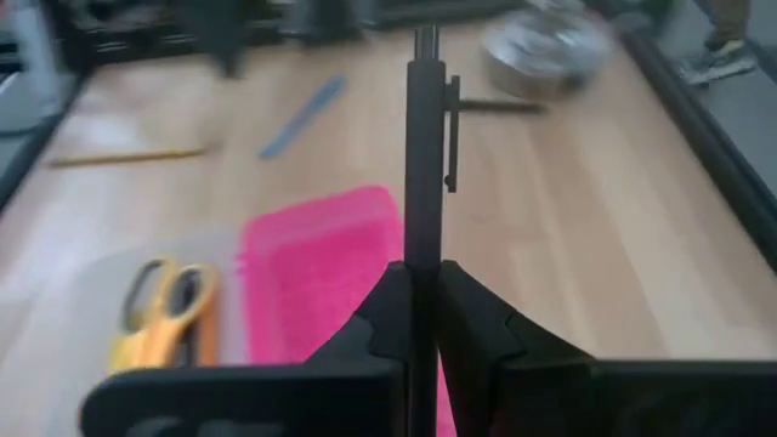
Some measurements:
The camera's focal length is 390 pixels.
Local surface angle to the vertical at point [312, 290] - 90°
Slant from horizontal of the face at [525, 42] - 17°
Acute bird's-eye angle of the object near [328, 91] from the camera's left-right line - 61°
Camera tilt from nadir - 35°
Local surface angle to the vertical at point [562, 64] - 72°
